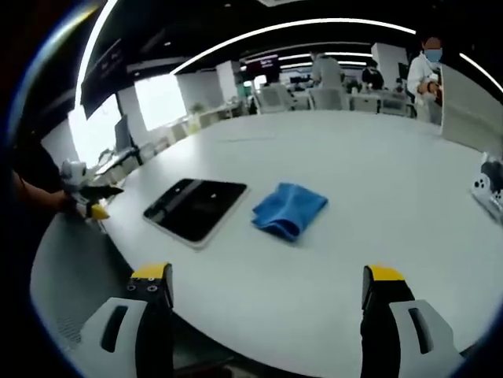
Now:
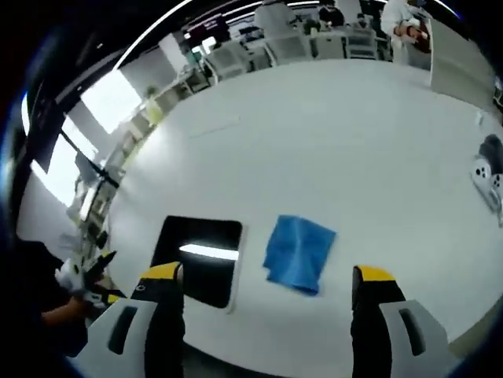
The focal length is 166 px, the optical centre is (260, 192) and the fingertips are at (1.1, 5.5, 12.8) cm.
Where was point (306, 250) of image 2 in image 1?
[297, 206]
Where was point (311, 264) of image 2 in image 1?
[300, 218]
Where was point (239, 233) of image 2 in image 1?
[241, 191]
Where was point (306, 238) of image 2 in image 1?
[298, 196]
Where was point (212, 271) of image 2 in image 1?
[202, 213]
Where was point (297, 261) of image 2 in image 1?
[285, 209]
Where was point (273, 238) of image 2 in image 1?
[269, 195]
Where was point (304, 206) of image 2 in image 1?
[305, 184]
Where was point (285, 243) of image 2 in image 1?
[278, 198]
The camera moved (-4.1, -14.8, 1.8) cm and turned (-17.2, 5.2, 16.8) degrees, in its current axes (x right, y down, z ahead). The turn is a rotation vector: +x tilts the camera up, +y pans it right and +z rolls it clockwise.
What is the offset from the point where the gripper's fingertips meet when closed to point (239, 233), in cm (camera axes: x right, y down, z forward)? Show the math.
Match in image 1: (241, 191)
Lens distortion: small
Corrected for the turn = (241, 191) rotated by (17.2, -5.2, -16.8) degrees = (217, 148)
Parallax in y = 148 - 233 = -85 px
Pixels from centre = 148 - 192 = -44 px
Depth = (focal length · move down - pixels from centre · move ahead) / parallax = (166 · (-14.8) - (-44) · 1.8) / (-85) = (-2456.8 - (-79.2)) / (-85) = -2377.6 / (-85) = 28.0 cm
Right of the camera = (x - centre x) · depth / focal length = (239 - 260) · 28.0 / 166 = -3.5 cm
Down from the camera = (y - centre y) · depth / focal length = (233 - 192) · 28.0 / 166 = 6.9 cm
Offset = (right, down, depth) - fingertips = (-3.5, 6.9, 28.0) - (1.1, 5.5, 12.8) = (-4.6, 1.4, 15.2) cm
Between the fingers? no
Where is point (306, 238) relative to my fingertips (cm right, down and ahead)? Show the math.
Match in image 1: (298, 196)
Lens distortion: small
Corrected for the turn = (298, 196) rotated by (17.2, -5.2, -16.8) degrees = (276, 136)
Parallax in y = 136 - 238 = -102 px
Pixels from centre = 136 - 192 = -56 px
Depth = (focal length · move down - pixels from centre · move ahead) / parallax = (166 · (-14.8) - (-56) · 1.8) / (-102) = (-2456.8 - (-100.8)) / (-102) = -2356 / (-102) = 23.1 cm
Right of the camera ≈ 6.7 cm
Down from the camera ≈ 6.7 cm
Offset = (right, down, depth) - fingertips = (6.7, 6.7, 23.1) - (1.1, 5.5, 12.8) = (5.6, 1.2, 10.3) cm
Between the fingers? no
